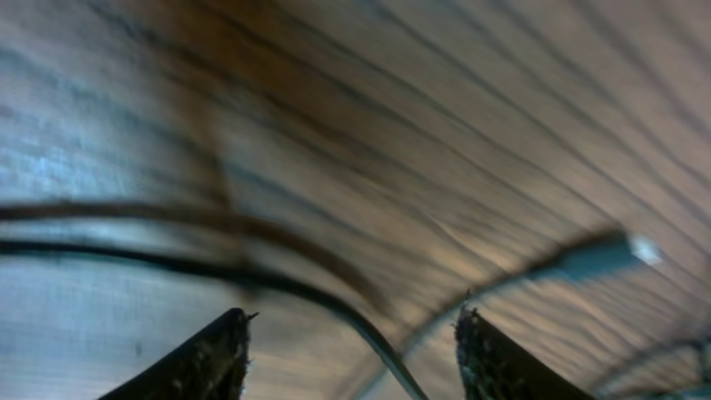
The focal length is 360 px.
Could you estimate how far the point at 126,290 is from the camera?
3.41 inches

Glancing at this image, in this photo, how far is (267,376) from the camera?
0.407 ft

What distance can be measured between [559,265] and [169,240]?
0.13 metres

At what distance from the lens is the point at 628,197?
116 mm

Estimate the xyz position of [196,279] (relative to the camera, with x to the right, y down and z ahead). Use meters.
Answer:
(-0.040, 0.020, 0.090)

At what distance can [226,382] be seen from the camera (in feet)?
0.27

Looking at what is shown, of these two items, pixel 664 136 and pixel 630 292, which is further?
pixel 630 292

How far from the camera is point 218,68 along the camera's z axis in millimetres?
63

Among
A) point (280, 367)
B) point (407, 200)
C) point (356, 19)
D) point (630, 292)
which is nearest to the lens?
point (356, 19)

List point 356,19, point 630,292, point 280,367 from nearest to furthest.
point 356,19 < point 280,367 < point 630,292

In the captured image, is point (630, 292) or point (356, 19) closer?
point (356, 19)

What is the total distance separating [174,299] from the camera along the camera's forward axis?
9.3 centimetres

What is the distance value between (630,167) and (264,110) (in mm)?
107

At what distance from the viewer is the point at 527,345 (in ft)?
0.54

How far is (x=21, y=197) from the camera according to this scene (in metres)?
0.07

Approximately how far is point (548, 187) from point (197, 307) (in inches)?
4.06

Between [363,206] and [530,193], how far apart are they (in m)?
0.05

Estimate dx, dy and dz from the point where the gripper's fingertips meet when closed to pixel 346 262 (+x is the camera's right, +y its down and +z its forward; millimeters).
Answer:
(-2, -16, 5)

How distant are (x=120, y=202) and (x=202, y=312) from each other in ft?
0.13

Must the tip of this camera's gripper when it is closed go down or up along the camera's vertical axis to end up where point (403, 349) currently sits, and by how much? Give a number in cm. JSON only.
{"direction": "down", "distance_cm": 2.3}

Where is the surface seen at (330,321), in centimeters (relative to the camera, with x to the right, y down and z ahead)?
(-0.8, 3.8, 11.5)

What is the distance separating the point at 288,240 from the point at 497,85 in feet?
0.20

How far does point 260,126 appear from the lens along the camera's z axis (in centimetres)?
7.1

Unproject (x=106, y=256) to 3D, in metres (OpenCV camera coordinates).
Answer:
(-0.056, 0.012, 0.080)

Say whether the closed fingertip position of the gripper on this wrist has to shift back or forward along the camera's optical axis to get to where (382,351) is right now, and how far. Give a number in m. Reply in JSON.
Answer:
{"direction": "forward", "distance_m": 0.038}

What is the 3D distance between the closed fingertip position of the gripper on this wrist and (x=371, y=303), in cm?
2.0

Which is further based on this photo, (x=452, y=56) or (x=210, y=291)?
(x=210, y=291)
